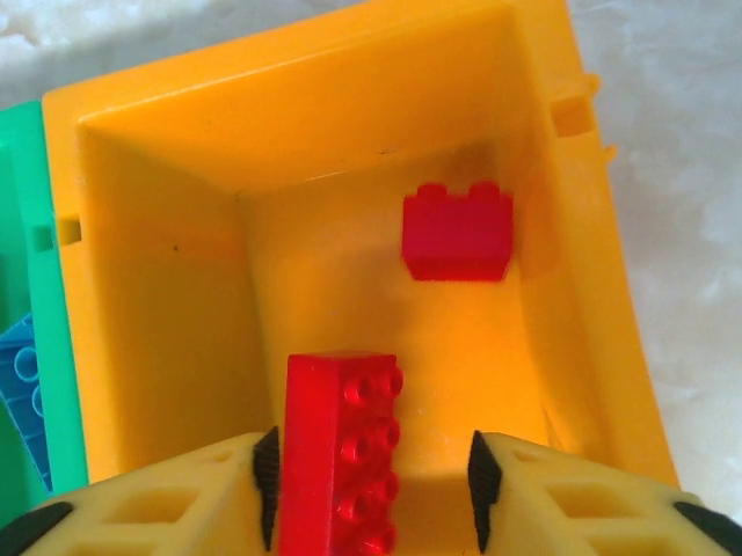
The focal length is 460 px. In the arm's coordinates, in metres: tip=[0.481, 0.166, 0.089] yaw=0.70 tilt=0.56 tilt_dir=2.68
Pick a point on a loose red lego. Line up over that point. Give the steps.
Loose red lego: pixel (458, 232)
Spot straight below the gripper: (421, 392)
Offset right in the image ≈ 0.016 m
Offset up in the image ≈ 0.051 m
Image right, in the arm's axes = (cos(yaw), sin(yaw)) = (cos(0.70), sin(0.70)) = (0.765, 0.644)
Image up, in the arm's axes = (-sin(yaw), cos(yaw)) = (-0.644, 0.765)
Move = offset right · image right + offset up · image up = 0.016 · (0.765, 0.644) + 0.051 · (-0.644, 0.765) = (-0.021, 0.049) m
Target = tip + move = (0.481, 0.166) + (-0.021, 0.049) = (0.460, 0.215) m
Distance to move = √((-0.021)² + 0.049²) = 0.053 m
Lined up before moving (within 0.02 m)? 0.053 ≥ 0.02, so no
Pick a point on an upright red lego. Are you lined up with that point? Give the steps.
Upright red lego: pixel (340, 452)
Spot straight below the gripper: (421, 392)
Offset right in the image ≈ -0.014 m
Offset up in the image ≈ -0.005 m
Image right, in the arm's axes = (cos(yaw), sin(yaw)) = (cos(0.70), sin(0.70)) = (0.765, 0.644)
Image up, in the arm's axes = (-sin(yaw), cos(yaw)) = (-0.644, 0.765)
Move = offset right · image right + offset up · image up = -0.014 · (0.765, 0.644) + (-0.005) · (-0.644, 0.765) = (-0.007, -0.013) m
Target = tip + move = (0.481, 0.166) + (-0.007, -0.013) = (0.474, 0.153) m
Distance to move = √((-0.007)² + (-0.013)²) = 0.015 m
Lined up (within 0.02 m)? 0.015 < 0.02, so yes
